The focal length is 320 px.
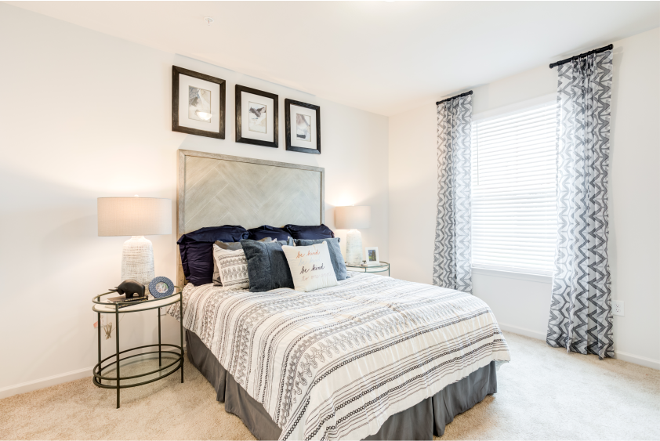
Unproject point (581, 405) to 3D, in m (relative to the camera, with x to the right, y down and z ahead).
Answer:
(1.64, 1.20, 2.09)

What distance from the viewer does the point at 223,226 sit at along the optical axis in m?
3.01

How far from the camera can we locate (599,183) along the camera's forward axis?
2805 millimetres

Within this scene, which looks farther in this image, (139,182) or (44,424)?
(139,182)

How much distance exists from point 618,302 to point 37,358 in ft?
15.2

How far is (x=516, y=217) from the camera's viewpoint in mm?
3432

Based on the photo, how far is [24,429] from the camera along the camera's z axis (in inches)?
72.7

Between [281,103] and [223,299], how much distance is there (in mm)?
2318

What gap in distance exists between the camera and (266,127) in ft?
11.2

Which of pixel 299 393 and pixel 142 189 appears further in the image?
pixel 142 189

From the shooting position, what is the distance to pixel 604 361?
271cm

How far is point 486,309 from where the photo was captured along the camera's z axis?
220cm

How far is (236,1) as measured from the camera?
2.18m

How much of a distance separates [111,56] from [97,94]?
339mm

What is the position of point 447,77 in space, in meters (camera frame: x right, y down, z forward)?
(1.26, -1.54, 3.45)

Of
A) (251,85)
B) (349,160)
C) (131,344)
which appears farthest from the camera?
(349,160)

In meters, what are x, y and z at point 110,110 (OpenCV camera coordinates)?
(-1.77, -0.89, 2.58)

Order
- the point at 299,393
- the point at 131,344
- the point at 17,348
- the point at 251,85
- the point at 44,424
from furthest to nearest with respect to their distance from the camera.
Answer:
the point at 251,85, the point at 131,344, the point at 17,348, the point at 44,424, the point at 299,393

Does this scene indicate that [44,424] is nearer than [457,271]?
Yes

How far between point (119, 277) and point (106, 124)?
1.24m

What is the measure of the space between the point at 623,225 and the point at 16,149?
4.76 meters

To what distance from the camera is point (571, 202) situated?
296 cm

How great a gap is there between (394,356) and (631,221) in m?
2.57
